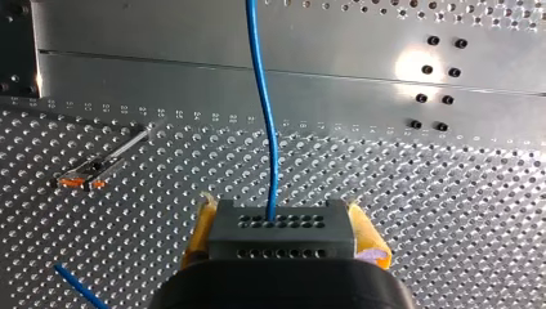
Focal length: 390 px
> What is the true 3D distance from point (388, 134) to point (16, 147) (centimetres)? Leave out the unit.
42.6
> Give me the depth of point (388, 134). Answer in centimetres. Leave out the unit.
44.5
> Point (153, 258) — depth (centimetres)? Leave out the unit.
49.1
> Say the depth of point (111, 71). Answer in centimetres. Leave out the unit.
41.9
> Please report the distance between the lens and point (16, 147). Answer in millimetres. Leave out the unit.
444
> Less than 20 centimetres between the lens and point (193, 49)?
no
